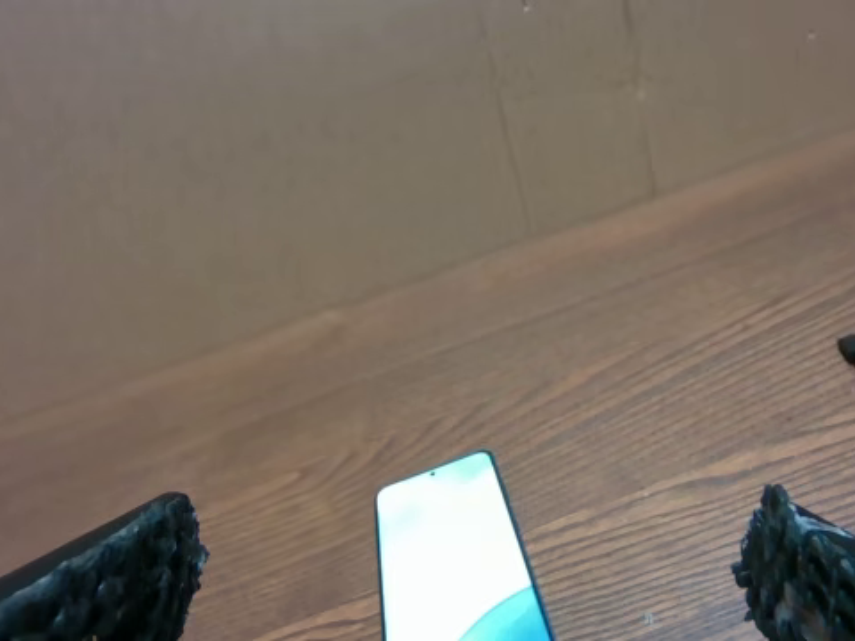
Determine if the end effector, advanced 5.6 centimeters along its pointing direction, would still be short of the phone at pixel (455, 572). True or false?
True.
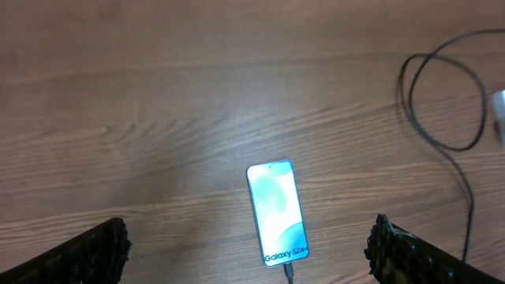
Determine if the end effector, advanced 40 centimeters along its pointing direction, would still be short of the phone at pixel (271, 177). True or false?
False.
